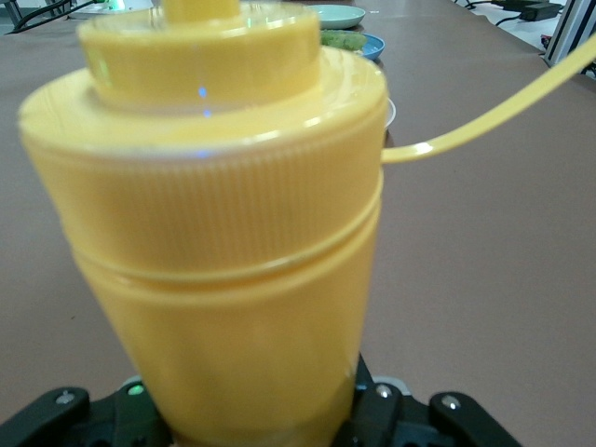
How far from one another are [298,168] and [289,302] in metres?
0.027

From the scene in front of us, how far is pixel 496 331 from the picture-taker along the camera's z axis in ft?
0.718

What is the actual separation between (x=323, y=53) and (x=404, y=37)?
801mm

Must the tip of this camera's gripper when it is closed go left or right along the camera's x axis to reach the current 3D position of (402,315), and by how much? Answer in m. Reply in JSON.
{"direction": "right", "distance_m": 0.076}

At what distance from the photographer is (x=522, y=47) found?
70.6cm

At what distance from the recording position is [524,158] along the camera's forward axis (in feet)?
1.231

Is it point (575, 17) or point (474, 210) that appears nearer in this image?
point (474, 210)

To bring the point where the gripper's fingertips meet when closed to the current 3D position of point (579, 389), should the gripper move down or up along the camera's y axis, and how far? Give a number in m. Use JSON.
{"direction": "down", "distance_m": 0.028}

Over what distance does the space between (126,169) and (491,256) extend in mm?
274

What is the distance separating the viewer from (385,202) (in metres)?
0.320

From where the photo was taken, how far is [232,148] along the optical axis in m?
0.054

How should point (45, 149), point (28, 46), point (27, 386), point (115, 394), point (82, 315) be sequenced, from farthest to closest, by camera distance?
point (28, 46)
point (82, 315)
point (27, 386)
point (115, 394)
point (45, 149)

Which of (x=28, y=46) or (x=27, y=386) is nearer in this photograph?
(x=27, y=386)

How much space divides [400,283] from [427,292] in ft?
0.061

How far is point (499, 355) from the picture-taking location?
20.7cm

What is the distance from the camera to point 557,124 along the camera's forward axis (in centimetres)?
43.9

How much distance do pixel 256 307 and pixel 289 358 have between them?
18 mm

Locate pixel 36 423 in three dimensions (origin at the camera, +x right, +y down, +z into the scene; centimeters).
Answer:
(-7.1, 5.4, 9.7)

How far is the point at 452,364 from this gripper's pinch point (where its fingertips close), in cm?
10.6

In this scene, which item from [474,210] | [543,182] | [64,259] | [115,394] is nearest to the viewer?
[115,394]

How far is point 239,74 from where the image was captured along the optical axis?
6.0cm

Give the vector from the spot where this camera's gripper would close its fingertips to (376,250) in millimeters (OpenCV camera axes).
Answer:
(69, -40, 110)

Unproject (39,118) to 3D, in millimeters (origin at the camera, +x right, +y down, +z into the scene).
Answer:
(-44, -18, 60)

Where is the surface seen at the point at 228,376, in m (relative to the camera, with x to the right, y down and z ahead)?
(-0.015, 0.032, 0.076)

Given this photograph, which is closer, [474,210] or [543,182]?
[474,210]

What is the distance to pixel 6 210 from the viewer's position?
32.3cm

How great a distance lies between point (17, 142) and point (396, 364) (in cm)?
48.5
